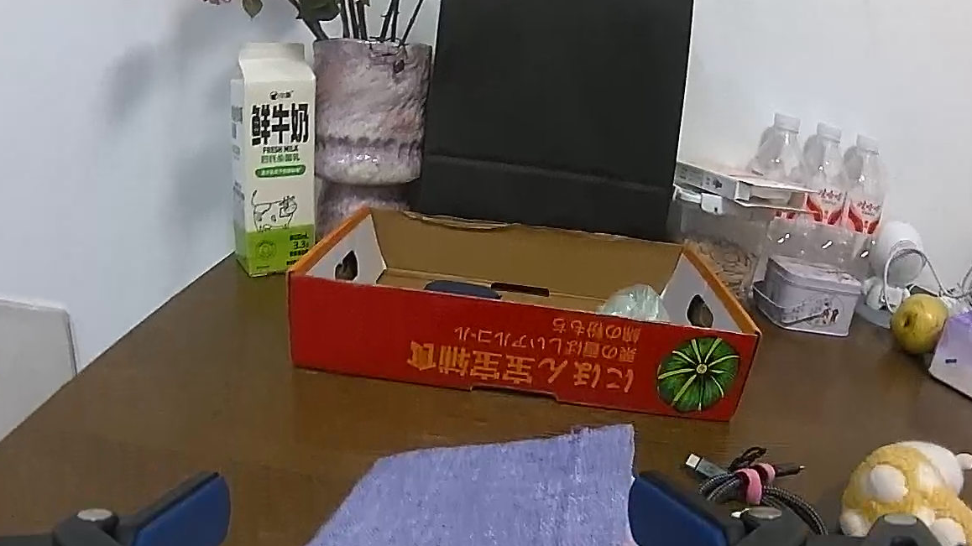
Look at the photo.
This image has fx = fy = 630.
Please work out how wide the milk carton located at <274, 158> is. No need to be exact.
approximately 8 cm
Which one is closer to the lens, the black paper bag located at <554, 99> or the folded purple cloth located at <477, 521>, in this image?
the folded purple cloth
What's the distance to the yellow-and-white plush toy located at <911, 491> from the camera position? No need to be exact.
approximately 25 cm
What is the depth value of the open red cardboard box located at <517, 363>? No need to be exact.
approximately 41 cm
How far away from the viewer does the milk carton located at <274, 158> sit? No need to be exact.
approximately 58 cm
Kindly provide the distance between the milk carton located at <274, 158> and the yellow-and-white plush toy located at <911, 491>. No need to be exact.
approximately 57 cm
